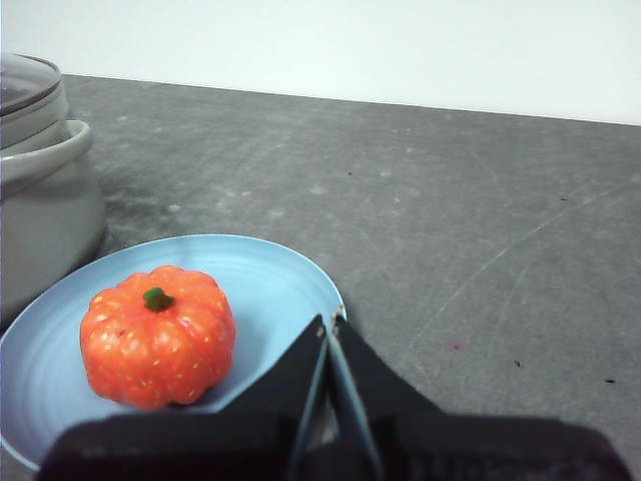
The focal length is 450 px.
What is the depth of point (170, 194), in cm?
46.5
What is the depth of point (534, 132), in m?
0.63
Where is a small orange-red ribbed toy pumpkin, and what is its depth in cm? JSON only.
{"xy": [158, 336], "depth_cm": 22.3}
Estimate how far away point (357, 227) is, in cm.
41.4
